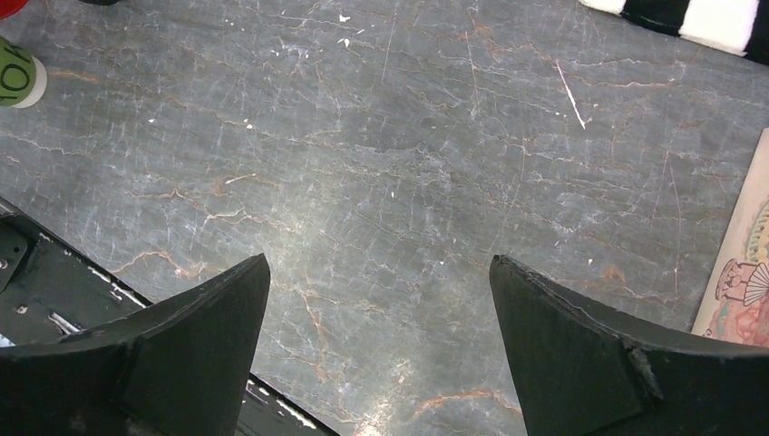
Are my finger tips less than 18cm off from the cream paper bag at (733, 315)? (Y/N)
N
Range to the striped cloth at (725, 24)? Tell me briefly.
34.0cm.
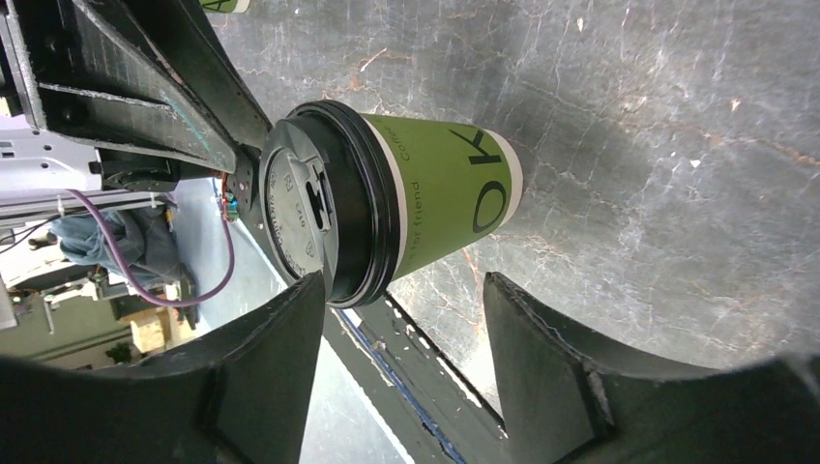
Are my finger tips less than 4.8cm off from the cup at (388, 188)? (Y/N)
Y
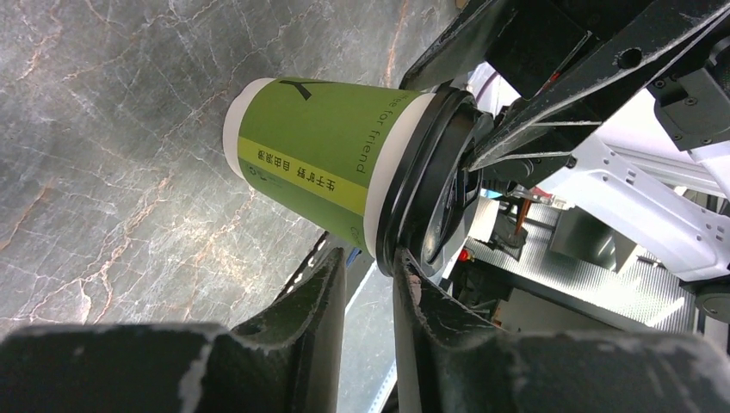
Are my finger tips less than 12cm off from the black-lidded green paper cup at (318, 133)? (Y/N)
Y
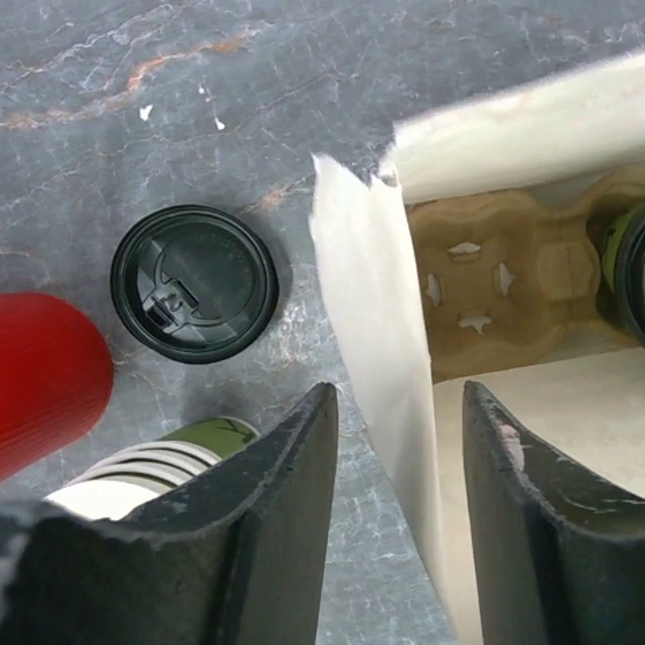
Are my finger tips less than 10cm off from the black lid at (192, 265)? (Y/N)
N
